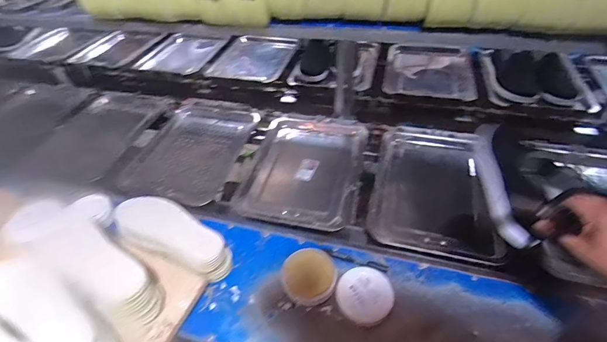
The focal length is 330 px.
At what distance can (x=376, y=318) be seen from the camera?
1.969 feet

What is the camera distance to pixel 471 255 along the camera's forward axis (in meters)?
0.624

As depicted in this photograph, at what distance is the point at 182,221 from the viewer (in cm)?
66.5

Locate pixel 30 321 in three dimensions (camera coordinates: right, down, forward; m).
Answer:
(-0.420, 0.232, 0.514)

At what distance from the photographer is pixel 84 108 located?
1112 millimetres

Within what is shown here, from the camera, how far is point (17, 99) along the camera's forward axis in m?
1.125

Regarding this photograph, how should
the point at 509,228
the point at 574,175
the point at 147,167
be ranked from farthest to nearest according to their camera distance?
1. the point at 147,167
2. the point at 574,175
3. the point at 509,228

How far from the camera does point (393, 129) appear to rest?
0.880m

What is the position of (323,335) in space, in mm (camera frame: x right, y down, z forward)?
(34, 290, 587)

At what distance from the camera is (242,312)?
629mm

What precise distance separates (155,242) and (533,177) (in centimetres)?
73.2

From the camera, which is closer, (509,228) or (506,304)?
(509,228)

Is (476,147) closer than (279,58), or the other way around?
(476,147)

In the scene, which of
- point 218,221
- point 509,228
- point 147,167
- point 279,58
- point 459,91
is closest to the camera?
point 509,228

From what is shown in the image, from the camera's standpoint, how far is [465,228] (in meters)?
0.797

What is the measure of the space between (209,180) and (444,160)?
59.8 cm

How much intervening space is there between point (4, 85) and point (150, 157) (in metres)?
1.015

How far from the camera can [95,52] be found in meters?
1.474

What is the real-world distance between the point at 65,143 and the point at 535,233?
1.290 metres

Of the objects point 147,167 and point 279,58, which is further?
point 279,58

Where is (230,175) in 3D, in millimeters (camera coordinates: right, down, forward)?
(-190, 11, 870)

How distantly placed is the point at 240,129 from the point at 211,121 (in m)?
0.107

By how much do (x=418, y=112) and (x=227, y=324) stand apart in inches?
33.86
